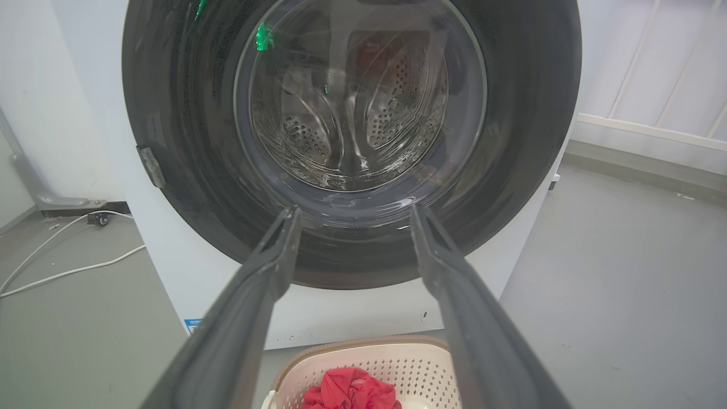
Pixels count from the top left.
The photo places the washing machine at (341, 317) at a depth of 52 cm.
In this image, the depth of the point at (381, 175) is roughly 44 cm.
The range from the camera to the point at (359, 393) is 44 cm.
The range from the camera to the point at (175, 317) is 64 cm.
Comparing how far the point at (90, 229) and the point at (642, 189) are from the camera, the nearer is the point at (90, 229).
